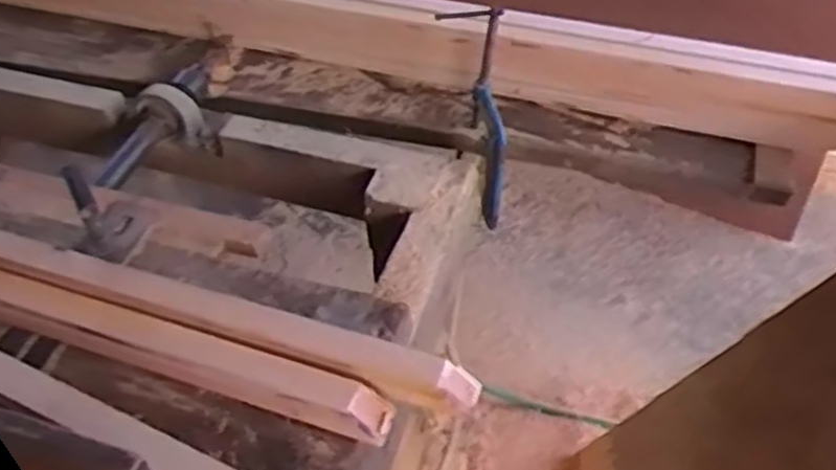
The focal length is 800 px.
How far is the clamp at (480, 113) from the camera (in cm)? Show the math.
Edges: (485, 9), (489, 229)
Actual size ~ 33.5 cm
Apparent size = sqrt((489 - 485)**2 + (229 - 9)**2) = 220 px
Distance from the camera = focal length * actual size / apparent size = 800 * 33.5 / 220 = 121.8 cm
